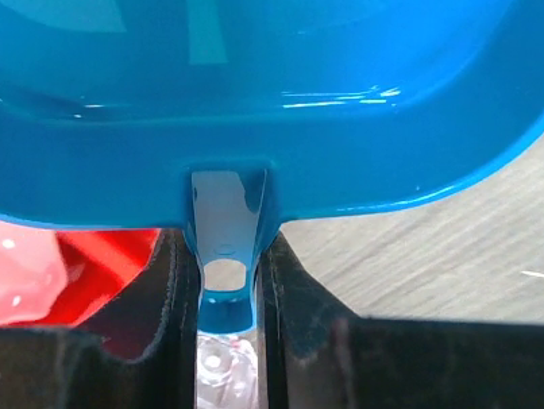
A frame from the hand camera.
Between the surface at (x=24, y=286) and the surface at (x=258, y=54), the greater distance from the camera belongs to the surface at (x=24, y=286).
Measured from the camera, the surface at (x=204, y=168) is 11.1 centimeters away.
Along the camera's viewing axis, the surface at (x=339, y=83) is 11.3 centimeters out.
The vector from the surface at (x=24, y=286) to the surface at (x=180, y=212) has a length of 27.8 centimeters.
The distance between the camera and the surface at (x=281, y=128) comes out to 11.5 centimeters.
